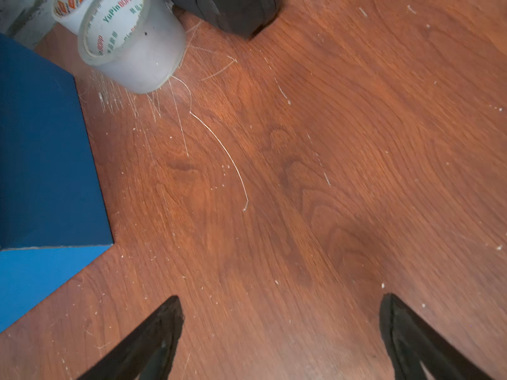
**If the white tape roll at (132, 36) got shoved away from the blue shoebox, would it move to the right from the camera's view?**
Yes.

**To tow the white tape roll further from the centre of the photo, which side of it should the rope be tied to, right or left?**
Left.

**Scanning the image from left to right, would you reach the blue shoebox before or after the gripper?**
Before.

